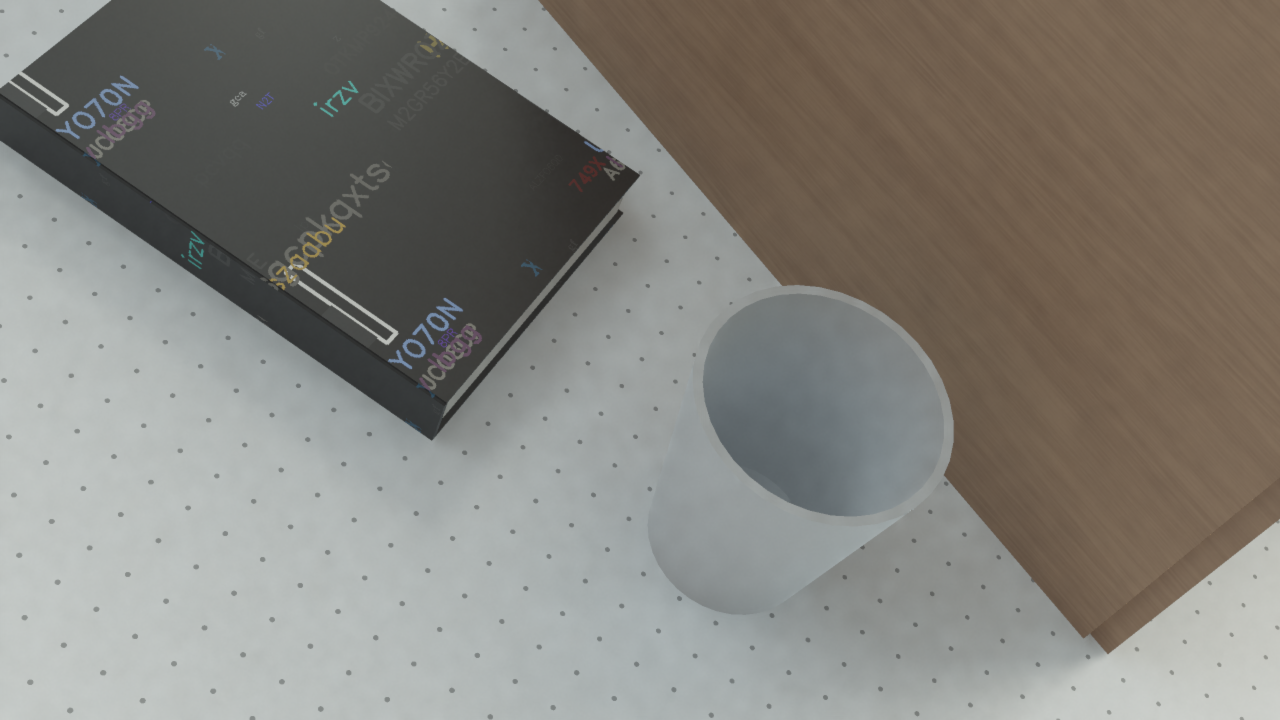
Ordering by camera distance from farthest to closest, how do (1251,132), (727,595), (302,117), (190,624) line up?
(302,117), (727,595), (190,624), (1251,132)

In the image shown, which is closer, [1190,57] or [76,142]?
[1190,57]

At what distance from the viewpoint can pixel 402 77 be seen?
2.016ft

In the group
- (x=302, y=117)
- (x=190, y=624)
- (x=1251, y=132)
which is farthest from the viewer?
(x=302, y=117)

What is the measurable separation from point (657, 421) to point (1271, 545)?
9.05 inches

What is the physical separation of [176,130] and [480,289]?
111 millimetres

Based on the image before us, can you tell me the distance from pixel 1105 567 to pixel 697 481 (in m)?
0.151

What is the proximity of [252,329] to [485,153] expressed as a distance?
0.327 feet

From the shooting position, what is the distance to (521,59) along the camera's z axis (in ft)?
2.181

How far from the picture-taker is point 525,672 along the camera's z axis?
1.766ft

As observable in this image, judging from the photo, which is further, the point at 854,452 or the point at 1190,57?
the point at 854,452

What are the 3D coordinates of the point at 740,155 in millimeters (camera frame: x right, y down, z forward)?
(35, -72, 628)

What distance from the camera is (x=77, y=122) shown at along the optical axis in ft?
1.867

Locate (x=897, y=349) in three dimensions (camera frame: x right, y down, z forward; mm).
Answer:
(77, -3, 532)

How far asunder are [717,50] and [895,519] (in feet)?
0.638

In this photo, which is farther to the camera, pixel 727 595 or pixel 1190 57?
pixel 727 595

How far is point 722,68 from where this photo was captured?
2.017ft

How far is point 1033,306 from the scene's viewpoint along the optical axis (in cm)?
54.8

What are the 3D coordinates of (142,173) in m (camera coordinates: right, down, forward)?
(-0.158, -0.059, 0.566)

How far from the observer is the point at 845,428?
56.0 centimetres

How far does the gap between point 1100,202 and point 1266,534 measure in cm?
19.6

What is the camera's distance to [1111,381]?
1.761 ft

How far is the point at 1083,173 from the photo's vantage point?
510 mm
